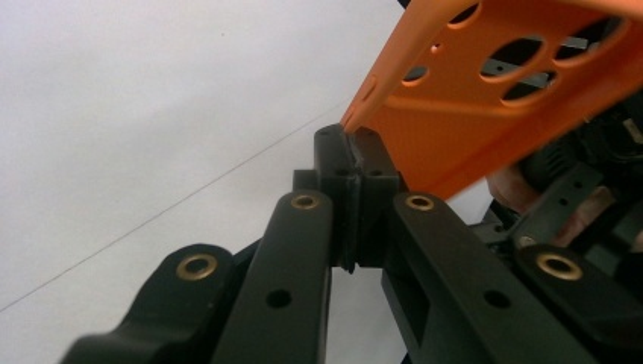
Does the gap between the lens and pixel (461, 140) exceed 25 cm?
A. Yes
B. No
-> B
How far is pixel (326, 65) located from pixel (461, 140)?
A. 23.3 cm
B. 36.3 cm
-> A
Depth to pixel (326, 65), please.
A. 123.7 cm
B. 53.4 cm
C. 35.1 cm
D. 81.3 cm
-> C
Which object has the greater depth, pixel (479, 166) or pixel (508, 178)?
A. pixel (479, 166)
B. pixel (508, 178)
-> B
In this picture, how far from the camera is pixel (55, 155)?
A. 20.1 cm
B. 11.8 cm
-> A
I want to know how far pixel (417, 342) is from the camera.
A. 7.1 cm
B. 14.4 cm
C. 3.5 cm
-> A
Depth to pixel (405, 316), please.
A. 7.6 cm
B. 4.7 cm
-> A
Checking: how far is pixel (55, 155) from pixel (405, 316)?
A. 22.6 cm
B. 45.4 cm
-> A
